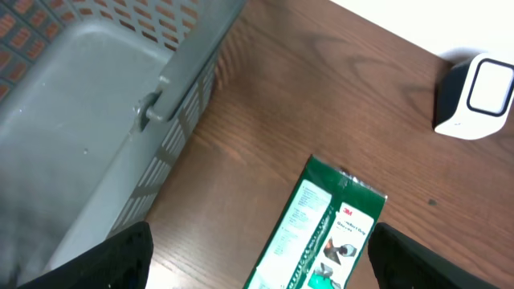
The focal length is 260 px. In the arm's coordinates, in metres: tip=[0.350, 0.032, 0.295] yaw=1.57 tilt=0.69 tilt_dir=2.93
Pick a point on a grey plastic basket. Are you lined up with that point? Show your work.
Grey plastic basket: pixel (104, 99)
Spot straight below the gripper: (223, 211)
Offset right in the image ≈ -0.175 m
Offset up in the image ≈ 0.155 m
Image right, in the arm's axes = (cos(yaw), sin(yaw)) = (cos(1.57), sin(1.57)) = (0.001, 1.000)
Image up, in the arm's axes = (-sin(yaw), cos(yaw)) = (-1.000, 0.001)
Move = offset right * image right + offset up * image up = -0.175 * (0.001, 1.000) + 0.155 * (-1.000, 0.001) = (-0.155, -0.175) m
Target = tip + move = (0.350, 0.032) + (-0.155, -0.175) = (0.195, -0.143) m
Distance to move = sqrt((-0.155)^2 + (-0.175)^2) = 0.234 m
Lined up (within 0.02 m)? 0.234 >= 0.02, so no
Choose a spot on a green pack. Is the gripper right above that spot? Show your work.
Green pack: pixel (309, 257)
Spot straight below the gripper: (223, 211)
Offset right in the image ≈ 0.128 m
Offset up in the image ≈ -0.066 m
Image right, in the arm's axes = (cos(yaw), sin(yaw)) = (cos(1.57), sin(1.57)) = (0.001, 1.000)
Image up, in the arm's axes = (-sin(yaw), cos(yaw)) = (-1.000, 0.001)
Move = offset right * image right + offset up * image up = 0.128 * (0.001, 1.000) + (-0.066) * (-1.000, 0.001) = (0.066, 0.128) m
Target = tip + move = (0.350, 0.032) + (0.066, 0.128) = (0.416, 0.160) m
Distance to move = sqrt(0.066^2 + 0.128^2) = 0.144 m
Lined up (within 0.02 m)? 0.144 >= 0.02, so no
